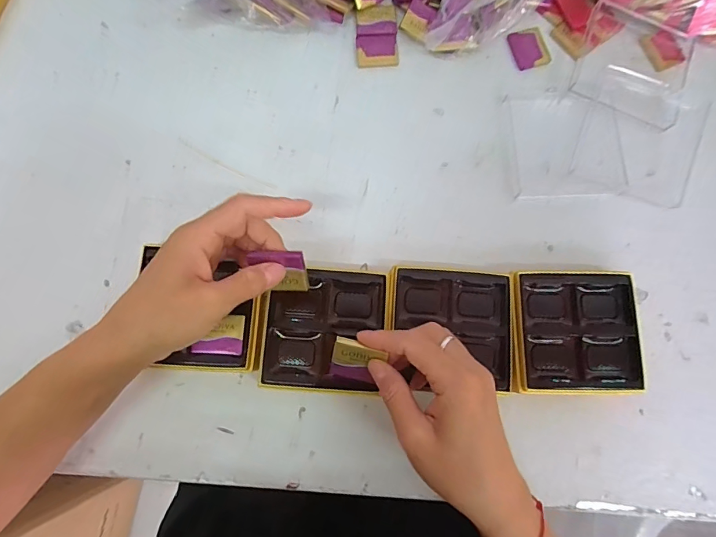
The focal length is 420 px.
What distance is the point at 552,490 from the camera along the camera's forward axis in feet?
1.111

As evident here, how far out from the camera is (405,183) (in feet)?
1.288

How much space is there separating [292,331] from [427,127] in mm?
229

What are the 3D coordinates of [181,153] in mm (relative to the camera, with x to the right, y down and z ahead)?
(-163, -106, 393)

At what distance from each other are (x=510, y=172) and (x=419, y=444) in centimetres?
25.8

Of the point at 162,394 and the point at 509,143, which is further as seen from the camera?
the point at 509,143

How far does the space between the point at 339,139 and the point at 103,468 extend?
1.121ft

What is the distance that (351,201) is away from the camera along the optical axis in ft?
1.269

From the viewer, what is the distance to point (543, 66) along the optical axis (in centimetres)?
41.3

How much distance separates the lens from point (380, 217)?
15.12 inches

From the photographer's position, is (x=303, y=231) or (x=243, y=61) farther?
(x=243, y=61)

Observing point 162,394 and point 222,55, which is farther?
point 222,55

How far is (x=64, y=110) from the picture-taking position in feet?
1.300

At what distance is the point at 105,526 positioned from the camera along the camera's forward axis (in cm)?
88.7

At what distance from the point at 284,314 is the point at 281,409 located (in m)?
0.080

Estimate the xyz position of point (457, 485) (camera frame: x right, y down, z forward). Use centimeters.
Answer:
(5.8, 12.7, 24.8)

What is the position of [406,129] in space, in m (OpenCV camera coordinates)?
(0.046, -0.132, 0.404)

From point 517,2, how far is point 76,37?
0.421 metres

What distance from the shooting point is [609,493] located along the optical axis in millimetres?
340

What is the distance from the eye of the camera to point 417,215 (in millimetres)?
387

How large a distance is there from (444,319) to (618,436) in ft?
0.573
